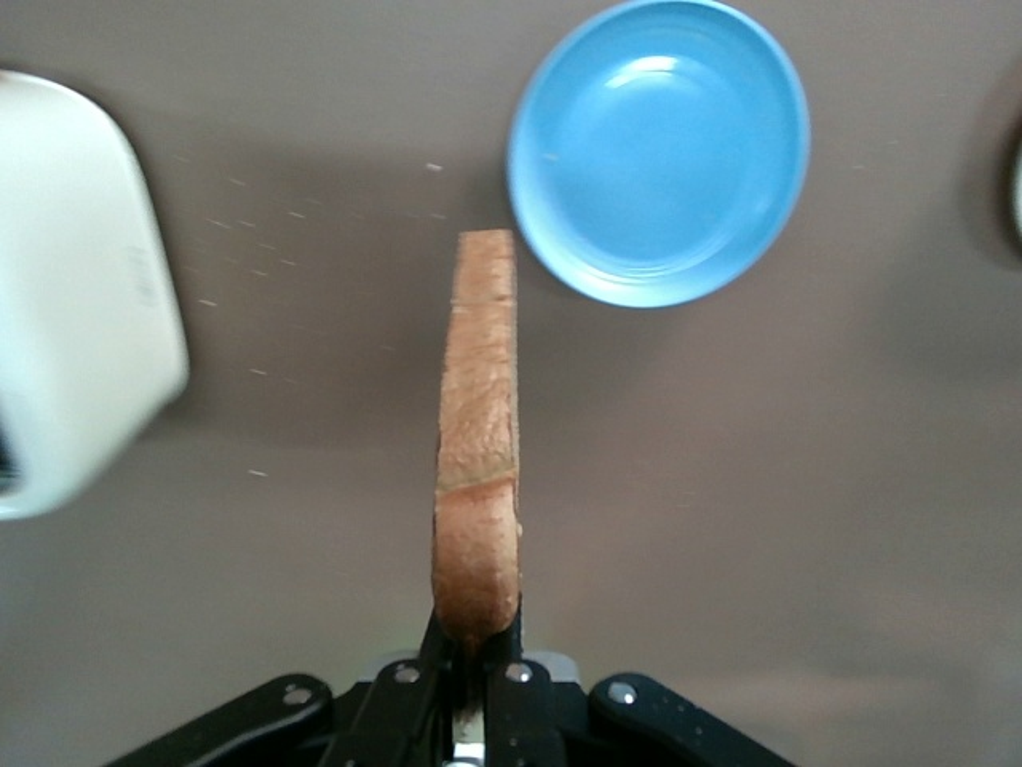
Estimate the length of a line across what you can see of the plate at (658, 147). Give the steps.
Real span ≈ 20.1 cm
Edges: (508, 153), (808, 153)
Span in pixels = 808 − 508 = 300 px
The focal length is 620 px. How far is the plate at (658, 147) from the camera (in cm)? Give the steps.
Depth = focal length × real span / span in pixels = 620 × 20.1 / 300 = 41.5 cm
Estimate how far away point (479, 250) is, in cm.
18.2
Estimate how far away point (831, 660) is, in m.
0.72
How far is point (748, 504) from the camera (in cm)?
59.5
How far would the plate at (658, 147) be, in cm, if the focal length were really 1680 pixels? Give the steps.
Depth = focal length × real span / span in pixels = 1680 × 20.1 / 300 = 112.6 cm
